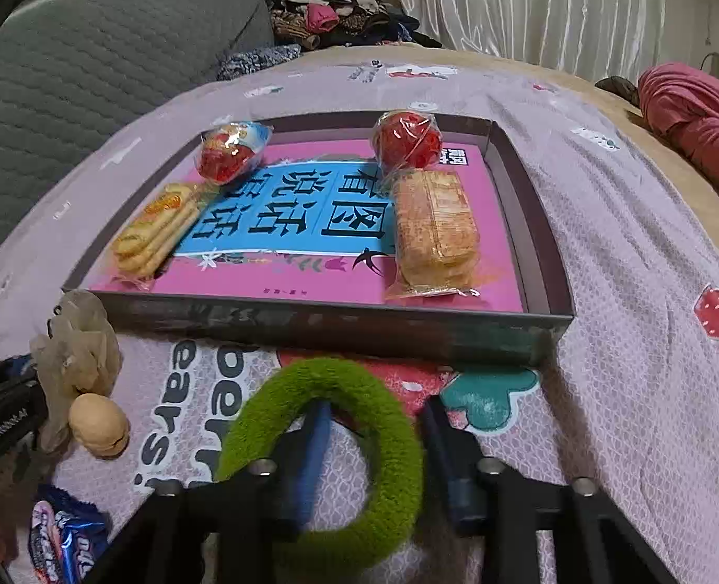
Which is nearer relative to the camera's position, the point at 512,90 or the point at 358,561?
the point at 358,561

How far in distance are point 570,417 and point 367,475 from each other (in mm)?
85

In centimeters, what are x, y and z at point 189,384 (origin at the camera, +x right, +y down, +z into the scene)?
(-8.4, 4.3, 13.7)

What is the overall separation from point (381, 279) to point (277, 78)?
0.645m

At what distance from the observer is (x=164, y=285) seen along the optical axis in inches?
7.16

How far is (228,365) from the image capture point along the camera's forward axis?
143 mm

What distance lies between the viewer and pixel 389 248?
0.597ft

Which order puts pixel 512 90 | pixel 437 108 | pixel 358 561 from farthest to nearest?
pixel 512 90, pixel 437 108, pixel 358 561

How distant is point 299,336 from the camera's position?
0.453 feet

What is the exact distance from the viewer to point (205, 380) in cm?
13.8

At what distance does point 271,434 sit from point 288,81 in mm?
640

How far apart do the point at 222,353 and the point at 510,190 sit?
0.209 meters

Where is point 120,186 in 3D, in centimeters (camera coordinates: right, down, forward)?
(-30.1, -14.0, 30.7)

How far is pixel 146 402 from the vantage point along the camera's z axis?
0.130 m

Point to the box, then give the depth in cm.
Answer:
[308,318], 12.8 cm

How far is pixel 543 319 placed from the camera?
109mm

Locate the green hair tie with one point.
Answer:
(339, 458)

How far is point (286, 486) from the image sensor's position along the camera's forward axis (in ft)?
0.231

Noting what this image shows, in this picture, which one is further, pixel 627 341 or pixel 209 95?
pixel 209 95
